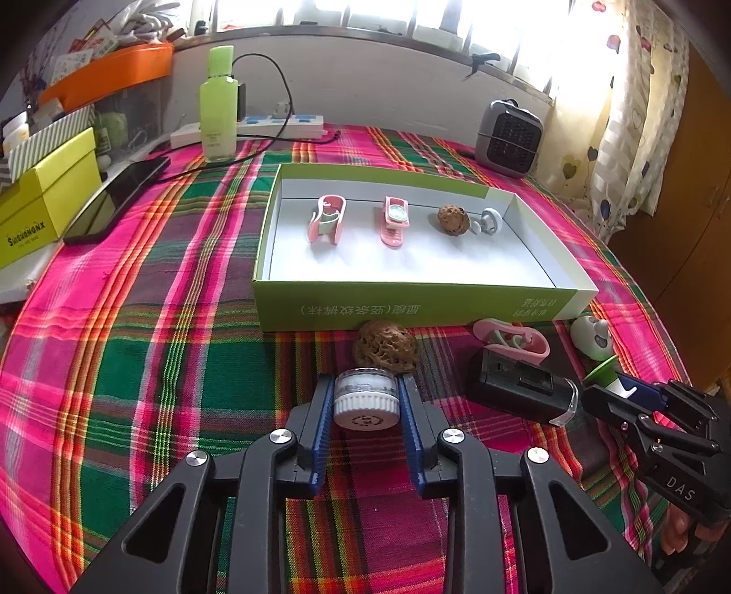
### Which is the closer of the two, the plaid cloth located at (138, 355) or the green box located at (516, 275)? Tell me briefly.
The plaid cloth is nearer the lens.

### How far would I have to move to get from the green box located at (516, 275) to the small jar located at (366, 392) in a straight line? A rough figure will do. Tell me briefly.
Around 18 cm.

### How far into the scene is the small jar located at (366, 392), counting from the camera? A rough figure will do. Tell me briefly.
Roughly 10 cm.

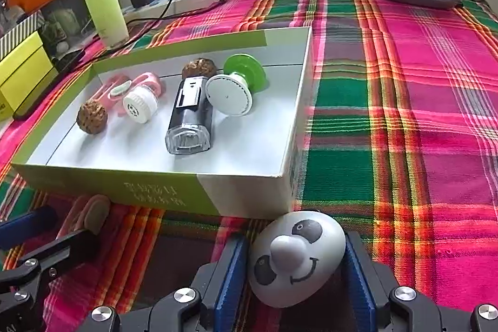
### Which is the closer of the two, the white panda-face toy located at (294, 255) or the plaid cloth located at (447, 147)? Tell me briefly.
The white panda-face toy is nearer the lens.

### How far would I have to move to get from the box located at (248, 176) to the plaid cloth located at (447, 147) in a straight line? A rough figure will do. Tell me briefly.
Around 12 cm.

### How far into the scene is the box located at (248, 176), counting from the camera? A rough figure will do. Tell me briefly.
Roughly 11 cm.

